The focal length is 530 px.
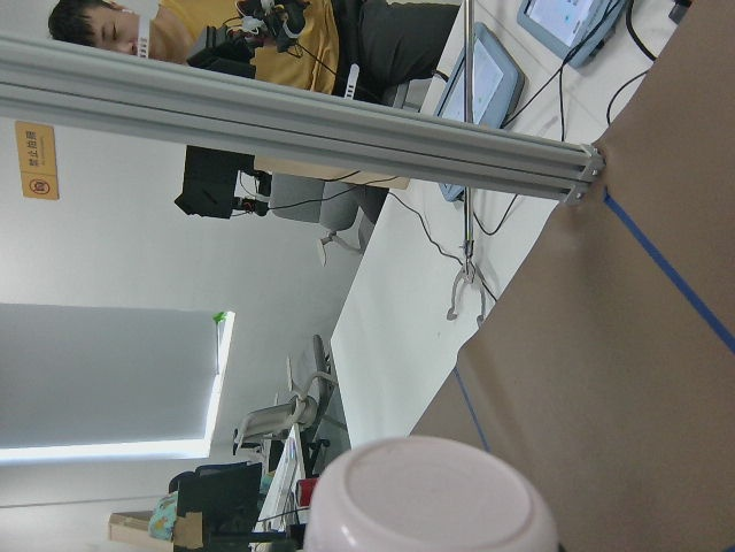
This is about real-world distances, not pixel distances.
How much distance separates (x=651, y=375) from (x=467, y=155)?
0.294m

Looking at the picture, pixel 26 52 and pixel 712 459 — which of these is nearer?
pixel 26 52

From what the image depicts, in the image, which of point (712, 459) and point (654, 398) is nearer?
point (712, 459)

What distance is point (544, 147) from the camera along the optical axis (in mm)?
580

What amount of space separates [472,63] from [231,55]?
19.02 inches

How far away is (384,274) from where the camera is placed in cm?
147.9

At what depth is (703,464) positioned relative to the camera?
0.484 meters

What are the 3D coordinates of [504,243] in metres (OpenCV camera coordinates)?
(0.248, -0.057, 0.970)

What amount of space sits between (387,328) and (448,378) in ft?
1.707

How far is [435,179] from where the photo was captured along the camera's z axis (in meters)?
0.572

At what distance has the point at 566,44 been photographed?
803 millimetres

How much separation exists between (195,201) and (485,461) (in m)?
1.190

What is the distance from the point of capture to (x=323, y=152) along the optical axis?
518 millimetres

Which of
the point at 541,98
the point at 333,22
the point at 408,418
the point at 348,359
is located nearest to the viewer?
the point at 541,98

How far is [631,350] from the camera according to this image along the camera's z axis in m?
0.568

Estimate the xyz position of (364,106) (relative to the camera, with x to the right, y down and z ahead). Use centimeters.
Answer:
(-0.4, -16.3, 51.5)

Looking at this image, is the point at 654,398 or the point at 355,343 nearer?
the point at 654,398

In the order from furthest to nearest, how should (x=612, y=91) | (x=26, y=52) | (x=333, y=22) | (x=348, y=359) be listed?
(x=348, y=359), (x=333, y=22), (x=612, y=91), (x=26, y=52)

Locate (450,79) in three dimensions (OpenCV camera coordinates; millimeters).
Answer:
(175, -415, 1135)

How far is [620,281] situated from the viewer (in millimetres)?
586

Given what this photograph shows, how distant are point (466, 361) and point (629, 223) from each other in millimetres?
363

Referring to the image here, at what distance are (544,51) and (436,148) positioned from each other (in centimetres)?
48.3

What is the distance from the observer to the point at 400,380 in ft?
4.394
